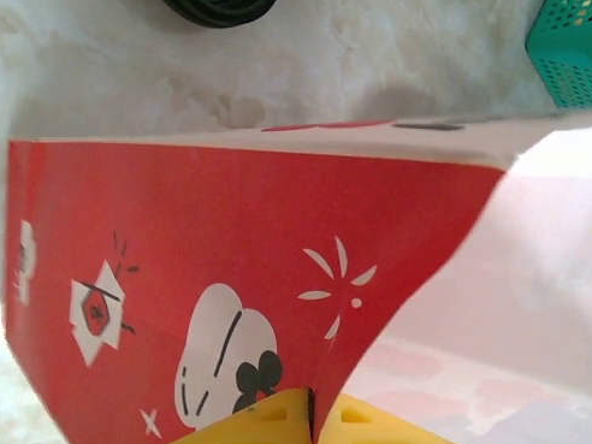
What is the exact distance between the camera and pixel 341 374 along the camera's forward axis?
8.8 cm

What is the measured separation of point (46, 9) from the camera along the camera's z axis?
26.1 cm

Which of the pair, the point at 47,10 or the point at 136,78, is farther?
the point at 136,78

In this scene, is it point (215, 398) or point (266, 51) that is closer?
point (215, 398)

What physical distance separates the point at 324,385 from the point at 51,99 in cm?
25.3

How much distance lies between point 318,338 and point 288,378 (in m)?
0.013

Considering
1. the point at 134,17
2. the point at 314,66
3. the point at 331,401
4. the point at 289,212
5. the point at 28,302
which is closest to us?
the point at 331,401

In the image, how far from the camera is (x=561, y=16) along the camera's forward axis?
0.503 metres

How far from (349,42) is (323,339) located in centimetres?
34.1

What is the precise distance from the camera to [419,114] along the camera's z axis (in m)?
0.460

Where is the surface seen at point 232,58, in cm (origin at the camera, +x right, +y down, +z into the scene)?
(-4.3, -11.2, 33.1)

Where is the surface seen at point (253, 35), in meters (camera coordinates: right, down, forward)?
(-0.030, -0.130, 0.337)

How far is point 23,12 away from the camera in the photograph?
0.837 feet

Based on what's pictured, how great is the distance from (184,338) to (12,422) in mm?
241

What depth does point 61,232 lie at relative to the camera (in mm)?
207

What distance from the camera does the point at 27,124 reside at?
267 mm

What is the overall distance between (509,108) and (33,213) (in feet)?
1.674

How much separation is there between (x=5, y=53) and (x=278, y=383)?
24.5 cm

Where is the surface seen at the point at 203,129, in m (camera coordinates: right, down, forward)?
(-0.063, -0.063, 0.330)

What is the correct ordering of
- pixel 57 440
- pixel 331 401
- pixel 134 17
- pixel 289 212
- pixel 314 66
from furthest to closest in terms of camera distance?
pixel 314 66 → pixel 57 440 → pixel 134 17 → pixel 289 212 → pixel 331 401

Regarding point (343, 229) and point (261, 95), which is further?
point (261, 95)

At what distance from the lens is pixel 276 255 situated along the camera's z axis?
0.349 feet

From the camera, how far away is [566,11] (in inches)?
19.64
